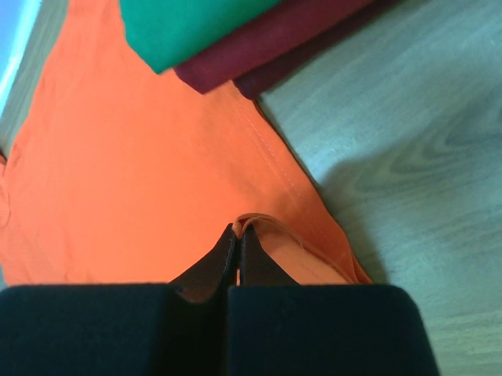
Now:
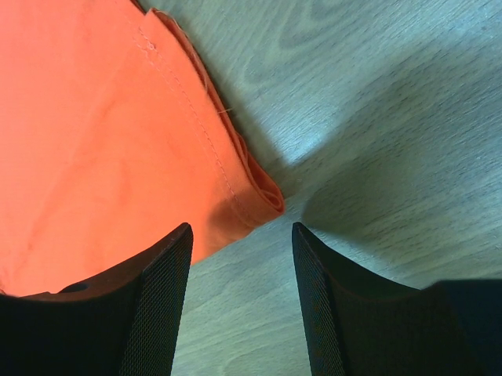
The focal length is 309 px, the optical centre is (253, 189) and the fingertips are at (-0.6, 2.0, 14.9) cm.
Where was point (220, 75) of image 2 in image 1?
[328, 183]
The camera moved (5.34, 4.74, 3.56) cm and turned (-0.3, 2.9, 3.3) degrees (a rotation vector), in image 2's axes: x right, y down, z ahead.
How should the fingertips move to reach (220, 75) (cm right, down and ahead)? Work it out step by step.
In image 1: (328, 183)
Lens distortion: small
Corrected for the turn = (328, 183) rotated by (0.3, -2.9, -3.3) degrees = (311, 178)
Disparity in y = 178 - 75 = 103 px
Pixels from centre = 178 - 189 = -11 px
Depth = (focal length * move down - pixels from centre * move ahead) / disparity = (309 * 4.74 - (-11) * 3.56) / 103 = (1464.66 - (-39.16)) / 103 = 1503.82 / 103 = 14.6 cm
Right of the camera = (x - centre x) * depth / focal length = (220 - 253) * 14.6 / 309 = -1.6 cm
Down from the camera = (y - centre y) * depth / focal length = (75 - 189) * 14.6 / 309 = -5.4 cm
From the fingertips = (right, down, depth) - fingertips = (-1.6, -5.4, 14.6) - (-0.6, 2.0, 14.9) = (-1.0, -7.4, -0.3) cm
Would closing now pinch that exact spot? no
